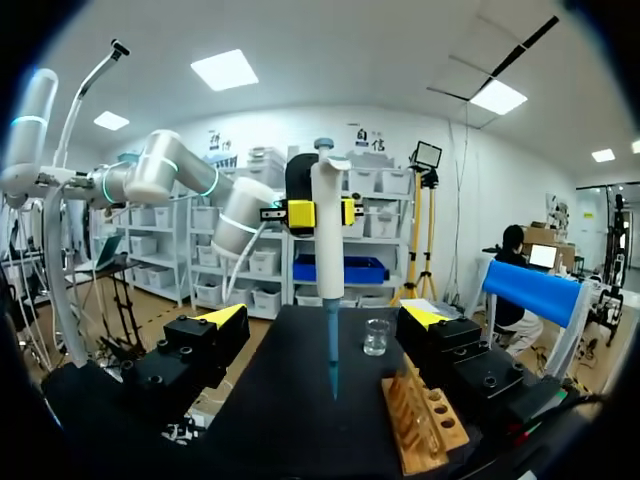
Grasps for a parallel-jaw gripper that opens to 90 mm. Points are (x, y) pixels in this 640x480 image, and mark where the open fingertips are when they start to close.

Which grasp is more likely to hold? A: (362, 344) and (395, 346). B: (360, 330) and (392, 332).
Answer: B

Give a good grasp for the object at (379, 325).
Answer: [[360, 332], [391, 335]]

